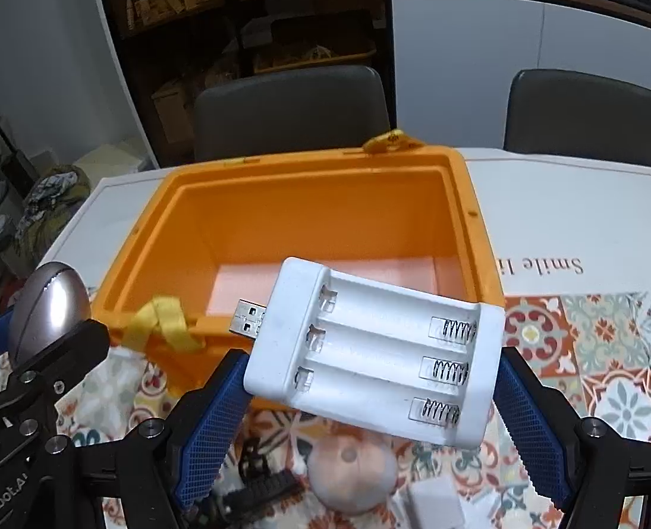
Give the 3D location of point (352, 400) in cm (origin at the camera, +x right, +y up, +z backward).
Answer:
(0.7, -4.0, -10.3)

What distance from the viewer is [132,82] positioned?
987 millimetres

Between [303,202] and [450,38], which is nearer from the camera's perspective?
[303,202]

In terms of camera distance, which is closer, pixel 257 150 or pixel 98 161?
pixel 257 150

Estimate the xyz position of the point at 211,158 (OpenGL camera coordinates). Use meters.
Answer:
(-0.229, 0.207, -0.685)

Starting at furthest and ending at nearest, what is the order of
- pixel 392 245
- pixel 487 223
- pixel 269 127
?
pixel 269 127
pixel 487 223
pixel 392 245

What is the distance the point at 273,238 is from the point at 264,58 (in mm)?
934

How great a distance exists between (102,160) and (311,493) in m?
1.64

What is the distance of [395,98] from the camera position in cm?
88.4

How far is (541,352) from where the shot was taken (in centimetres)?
31.0

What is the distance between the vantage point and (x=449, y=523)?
213 millimetres

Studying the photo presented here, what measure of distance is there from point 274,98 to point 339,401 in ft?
2.08

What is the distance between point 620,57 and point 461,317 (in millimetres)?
1117

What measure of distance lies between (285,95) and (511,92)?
0.40 m

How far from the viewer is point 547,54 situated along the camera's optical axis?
71.5 cm

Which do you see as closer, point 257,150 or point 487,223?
point 487,223

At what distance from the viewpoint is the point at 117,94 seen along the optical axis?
1.33 meters

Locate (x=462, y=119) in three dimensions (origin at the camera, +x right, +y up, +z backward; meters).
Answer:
(0.368, 0.401, -0.904)

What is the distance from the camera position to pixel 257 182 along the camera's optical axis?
34.7 cm

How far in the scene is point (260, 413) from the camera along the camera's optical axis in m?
0.32

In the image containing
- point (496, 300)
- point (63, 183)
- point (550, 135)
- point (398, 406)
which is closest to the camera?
point (398, 406)

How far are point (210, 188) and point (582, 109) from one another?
602mm

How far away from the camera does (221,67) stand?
1090mm
